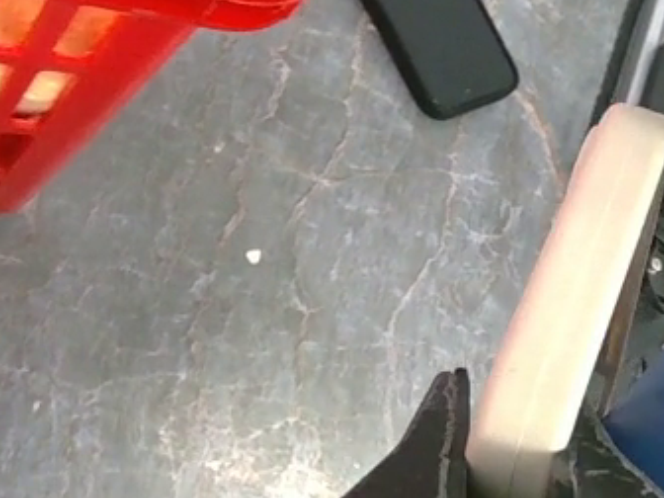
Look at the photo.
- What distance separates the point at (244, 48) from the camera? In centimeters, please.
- Approximately 45.6 centimeters.
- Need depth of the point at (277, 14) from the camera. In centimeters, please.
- The camera is 19.1 centimeters from the point at (277, 14).
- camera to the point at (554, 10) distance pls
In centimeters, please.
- Around 56.3 centimeters.
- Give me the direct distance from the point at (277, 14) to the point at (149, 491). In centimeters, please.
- Estimated: 24.3 centimeters.
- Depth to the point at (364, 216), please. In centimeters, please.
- It's about 45.3 centimeters away.
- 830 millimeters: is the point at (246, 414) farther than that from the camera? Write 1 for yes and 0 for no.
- 0
